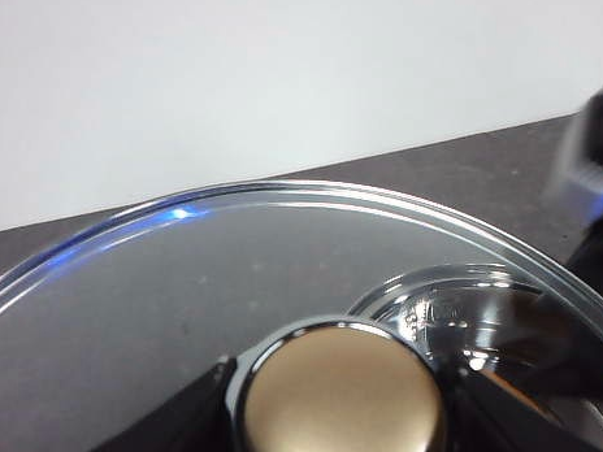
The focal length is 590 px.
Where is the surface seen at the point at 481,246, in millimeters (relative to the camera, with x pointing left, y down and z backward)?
(-65, 7, -208)

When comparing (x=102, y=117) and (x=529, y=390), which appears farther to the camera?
(x=102, y=117)

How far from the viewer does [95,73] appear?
0.78 meters

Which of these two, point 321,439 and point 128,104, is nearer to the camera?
point 321,439

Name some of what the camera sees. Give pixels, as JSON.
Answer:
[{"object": "glass lid", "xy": [148, 295]}]

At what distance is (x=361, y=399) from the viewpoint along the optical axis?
10.1 cm

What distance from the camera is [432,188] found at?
83.0 cm

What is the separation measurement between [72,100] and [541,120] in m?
0.71

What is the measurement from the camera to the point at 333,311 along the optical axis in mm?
241

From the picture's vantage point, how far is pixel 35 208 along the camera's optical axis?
0.85 metres

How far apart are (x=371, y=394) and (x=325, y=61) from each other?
30.55 inches

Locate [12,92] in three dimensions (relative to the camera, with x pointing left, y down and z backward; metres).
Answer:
(0.356, -0.164, -0.767)

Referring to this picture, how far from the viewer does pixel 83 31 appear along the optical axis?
2.458ft

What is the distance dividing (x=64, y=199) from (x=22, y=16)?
24.2cm

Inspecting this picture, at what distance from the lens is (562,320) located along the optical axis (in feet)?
0.66

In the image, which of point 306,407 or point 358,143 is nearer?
point 306,407

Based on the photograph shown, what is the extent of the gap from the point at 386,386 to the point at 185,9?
0.74 meters

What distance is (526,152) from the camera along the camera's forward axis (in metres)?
0.88
